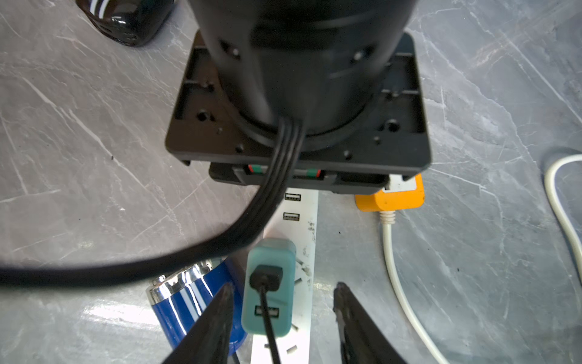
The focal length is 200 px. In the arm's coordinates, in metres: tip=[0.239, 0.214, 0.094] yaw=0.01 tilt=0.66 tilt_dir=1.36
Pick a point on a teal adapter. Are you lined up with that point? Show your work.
Teal adapter: at (280, 296)
Spot straight below the gripper: (282, 287)
Gap right in the picture ≈ 0.000 m
Gap up in the picture ≈ -0.007 m
Picture right, in the arm's axes = (cos(yaw), sin(yaw)) = (cos(0.01), sin(0.01)) = (1.000, 0.010)
Picture up, in the arm's axes = (-sin(yaw), cos(yaw)) = (-0.010, 1.000)
Move = gap right * picture right + gap up * picture up = 0.000 * (1.000, 0.010) + (-0.007) * (-0.010, 1.000) = (0.000, -0.007) m
Goal = tip + move = (0.239, 0.214) + (0.000, -0.007) = (0.239, 0.207) m
Length of the move = sqrt(0.000^2 + (-0.007)^2) = 0.007 m
Lined up (within 0.02 m)? 0.007 < 0.02, so yes
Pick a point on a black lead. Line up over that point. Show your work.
Black lead: at (267, 315)
Spot straight below the gripper: (282, 287)
Gap right in the picture ≈ -0.008 m
Gap up in the picture ≈ -0.009 m
Picture right, in the arm's axes = (cos(yaw), sin(yaw)) = (cos(0.01), sin(0.01)) = (1.000, 0.010)
Picture up, in the arm's axes = (-sin(yaw), cos(yaw)) = (-0.010, 1.000)
Move = gap right * picture right + gap up * picture up = -0.008 * (1.000, 0.010) + (-0.009) * (-0.010, 1.000) = (-0.008, -0.009) m
Goal = tip + move = (0.239, 0.214) + (-0.008, -0.009) = (0.231, 0.205) m
Length of the move = sqrt((-0.008)^2 + (-0.009)^2) = 0.012 m
Lined up to begin with (within 0.02 m)? 0.012 < 0.02, so yes
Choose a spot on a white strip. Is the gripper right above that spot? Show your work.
White strip: at (304, 220)
Spot straight below the gripper: (282, 287)
Gap right in the picture ≈ 0.024 m
Gap up in the picture ≈ 0.031 m
Picture right, in the arm's axes = (cos(yaw), sin(yaw)) = (cos(0.01), sin(0.01)) = (1.000, 0.010)
Picture up, in the arm's axes = (-sin(yaw), cos(yaw)) = (-0.010, 1.000)
Move = gap right * picture right + gap up * picture up = 0.024 * (1.000, 0.010) + 0.031 * (-0.010, 1.000) = (0.024, 0.031) m
Goal = tip + move = (0.239, 0.214) + (0.024, 0.031) = (0.263, 0.245) m
Length of the move = sqrt(0.024^2 + 0.031^2) = 0.039 m
Lined up (within 0.02 m)? 0.039 >= 0.02, so no
